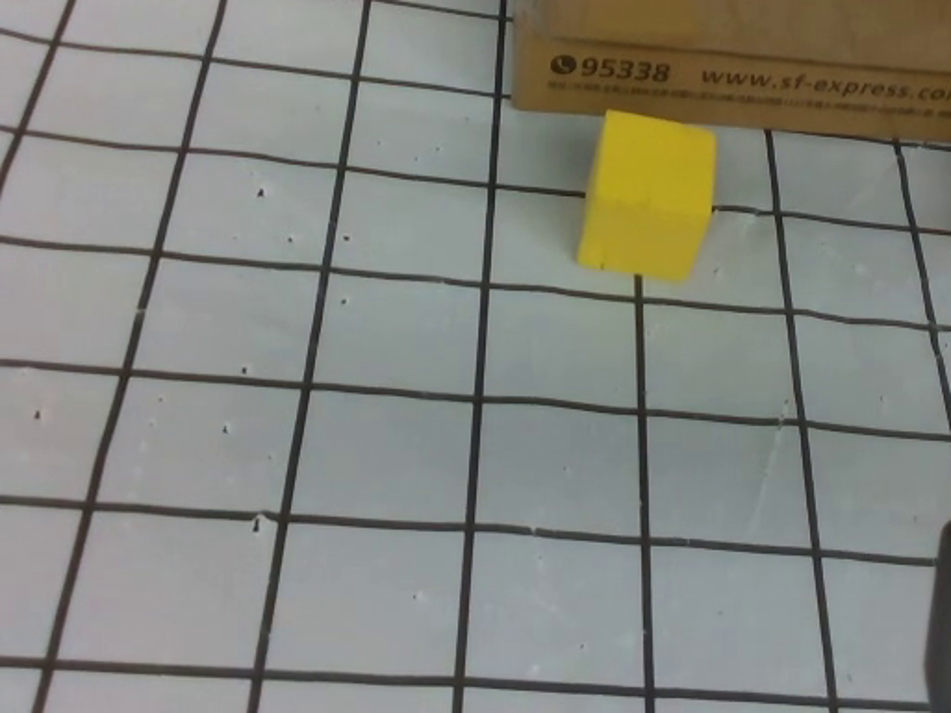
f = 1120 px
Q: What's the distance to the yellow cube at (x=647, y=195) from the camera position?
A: 0.335 m
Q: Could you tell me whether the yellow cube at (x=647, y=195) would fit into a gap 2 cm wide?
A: Nope
